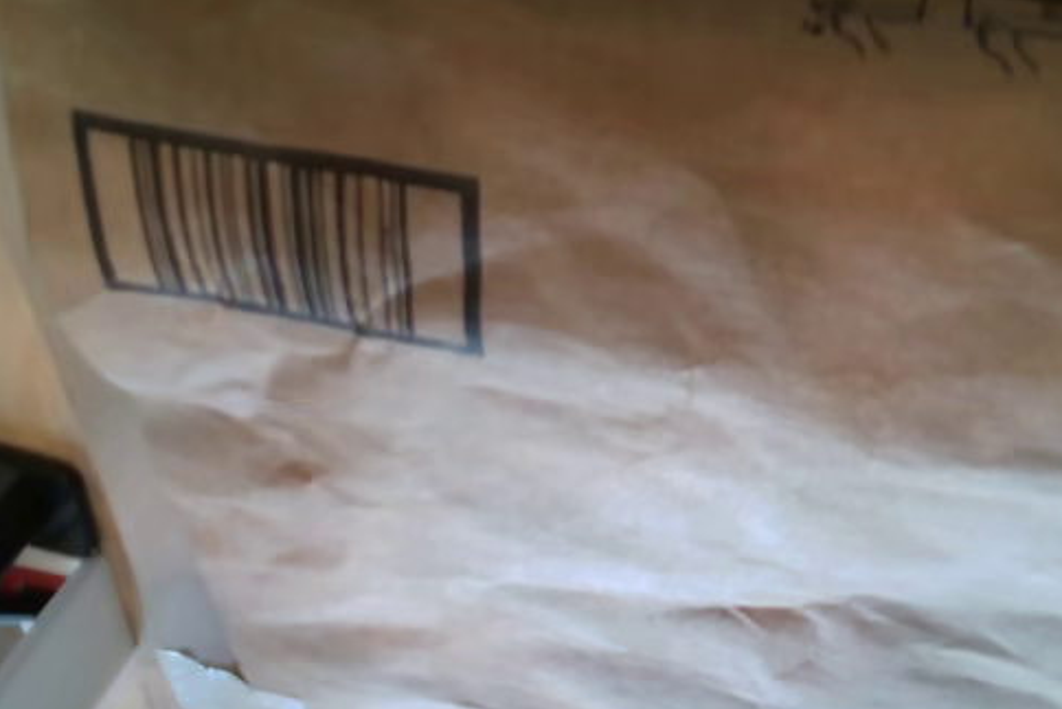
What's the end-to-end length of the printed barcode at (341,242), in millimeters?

about 75 mm

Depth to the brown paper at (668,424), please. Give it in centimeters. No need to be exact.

about 25 cm

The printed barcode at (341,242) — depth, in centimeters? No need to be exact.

about 23 cm

